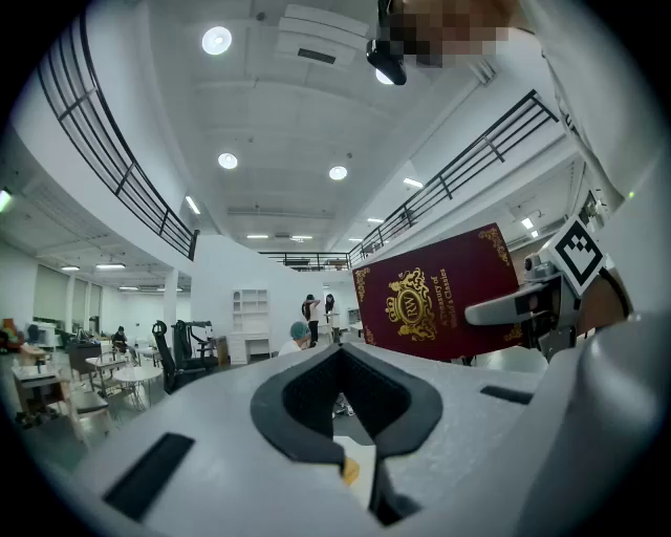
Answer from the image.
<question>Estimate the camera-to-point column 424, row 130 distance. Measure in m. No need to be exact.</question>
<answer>3.3</answer>
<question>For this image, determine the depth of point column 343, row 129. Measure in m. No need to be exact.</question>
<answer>3.8</answer>
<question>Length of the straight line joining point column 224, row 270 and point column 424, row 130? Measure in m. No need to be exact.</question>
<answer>7.0</answer>
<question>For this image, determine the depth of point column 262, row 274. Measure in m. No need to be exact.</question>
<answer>4.5</answer>
